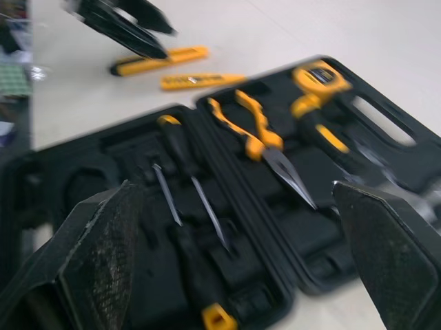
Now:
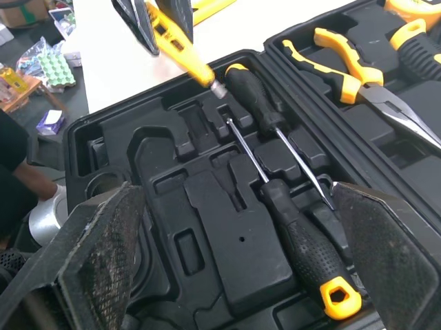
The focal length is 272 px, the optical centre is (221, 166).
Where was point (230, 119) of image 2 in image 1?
[157, 166]
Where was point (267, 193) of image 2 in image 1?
[176, 235]
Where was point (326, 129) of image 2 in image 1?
[230, 182]
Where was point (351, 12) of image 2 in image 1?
[267, 81]
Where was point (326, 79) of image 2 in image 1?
[239, 138]
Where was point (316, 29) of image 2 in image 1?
[238, 93]
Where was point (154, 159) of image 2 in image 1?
[86, 197]
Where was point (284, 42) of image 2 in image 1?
[210, 100]
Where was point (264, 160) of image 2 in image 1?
[179, 205]
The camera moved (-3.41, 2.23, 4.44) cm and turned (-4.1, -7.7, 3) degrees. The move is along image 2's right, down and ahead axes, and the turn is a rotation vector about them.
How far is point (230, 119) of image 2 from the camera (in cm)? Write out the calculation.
Match in image 1: (157, 166)
Lens distortion: small
Corrected for the turn = (157, 166) rotated by (4.1, 7.7, -3) degrees = (194, 149)
Shift in x = 194 - 230 = -36 px
Pixels from centre = 194 - 221 = -27 px
Depth = (focal length * move right - pixels from centre * move ahead) / shift = (272 * (-3.41) - (-27) * 4.44) / (-36) = (-927.52 - (-119.88)) / (-36) = -807.64 / (-36) = 22.4 cm
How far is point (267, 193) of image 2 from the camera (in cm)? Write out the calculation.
Match in image 1: (176, 235)
Lens distortion: small
Corrected for the turn = (176, 235) rotated by (4.1, 7.7, -3) degrees = (216, 215)
Shift in x = 216 - 267 = -51 px
Pixels from centre = 216 - 221 = -5 px
Depth = (focal length * move right - pixels from centre * move ahead) / shift = (272 * (-3.41) - (-5) * 4.44) / (-51) = (-927.52 - (-22.2)) / (-51) = -905.32 / (-51) = 17.8 cm
